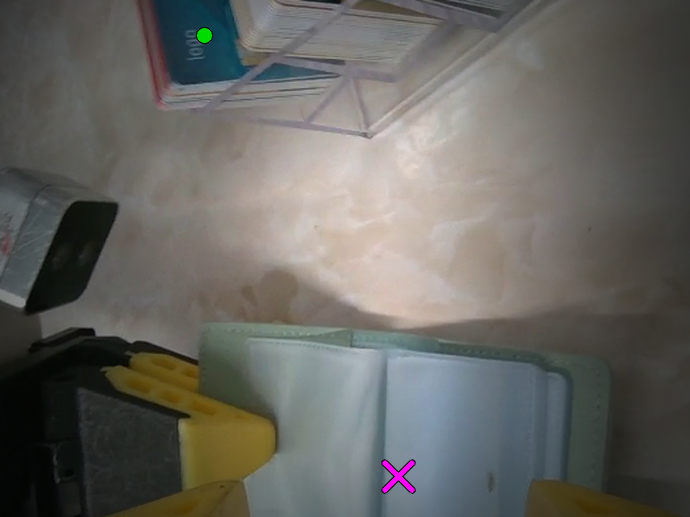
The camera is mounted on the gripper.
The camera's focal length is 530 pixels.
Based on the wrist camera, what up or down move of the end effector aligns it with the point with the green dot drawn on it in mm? A correction of 78 mm up.
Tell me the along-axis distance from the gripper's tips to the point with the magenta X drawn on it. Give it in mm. Roughly 75 mm.
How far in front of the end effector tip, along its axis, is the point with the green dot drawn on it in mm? Looks like 118 mm.
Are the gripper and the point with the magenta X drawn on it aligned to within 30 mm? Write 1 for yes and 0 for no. 0
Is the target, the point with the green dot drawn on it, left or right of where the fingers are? That's left.
